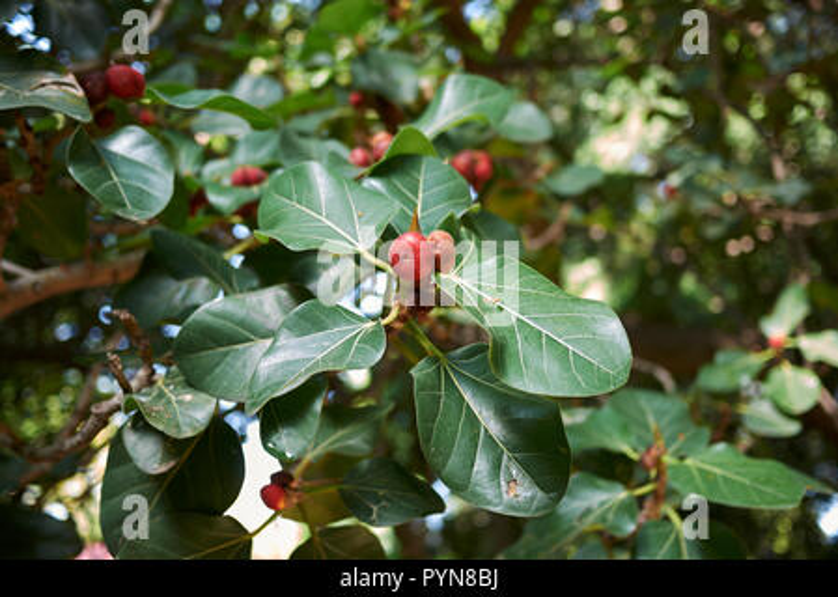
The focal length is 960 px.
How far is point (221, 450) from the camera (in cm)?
37.7
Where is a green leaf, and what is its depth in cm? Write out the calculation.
Pixel: (540, 329)
Edge pixels: (452, 271), (622, 383)
Apparent size = sqrt((622 - 452)^2 + (383 - 271)^2) = 204 px
True size: about 6.9 cm
Depth = focal length * true size / apparent size = 960 * 6.9 / 204 = 32.5 cm
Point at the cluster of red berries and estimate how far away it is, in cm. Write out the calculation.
Pixel: (116, 88)
Edge pixels: (81, 77), (155, 118)
Apparent size = sqrt((155 - 81)^2 + (118 - 77)^2) = 85 px
True size: about 3.5 cm
Depth = focal length * true size / apparent size = 960 * 3.5 / 85 = 39.5 cm
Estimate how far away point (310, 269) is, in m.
0.412
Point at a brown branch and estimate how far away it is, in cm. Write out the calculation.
Pixel: (137, 336)
Edge pixels: (120, 310), (152, 366)
Apparent size = sqrt((152 - 120)^2 + (366 - 310)^2) = 64 px
True size: about 2.5 cm
Depth = focal length * true size / apparent size = 960 * 2.5 / 64 = 37.5 cm
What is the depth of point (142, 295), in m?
0.429
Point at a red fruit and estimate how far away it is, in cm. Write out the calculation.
Pixel: (411, 256)
Edge pixels: (405, 232), (419, 280)
Apparent size = sqrt((419 - 405)^2 + (280 - 232)^2) = 50 px
True size: about 1.8 cm
Depth = focal length * true size / apparent size = 960 * 1.8 / 50 = 34.6 cm
